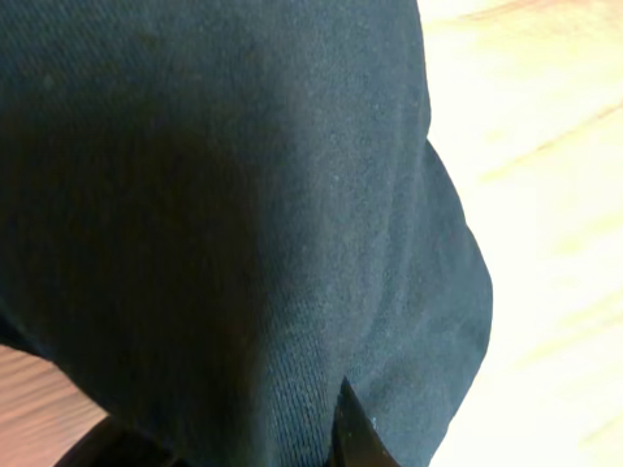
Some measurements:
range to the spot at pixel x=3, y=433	24.9 cm
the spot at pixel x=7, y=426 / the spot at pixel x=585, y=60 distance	51.2 cm
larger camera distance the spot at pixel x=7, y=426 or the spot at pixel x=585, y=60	The spot at pixel x=585, y=60
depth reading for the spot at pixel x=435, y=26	31.8 cm
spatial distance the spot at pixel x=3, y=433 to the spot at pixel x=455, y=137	37.2 cm
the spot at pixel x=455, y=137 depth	33.4 cm
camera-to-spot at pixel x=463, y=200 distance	34.2 cm
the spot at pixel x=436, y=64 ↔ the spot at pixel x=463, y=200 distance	10.6 cm
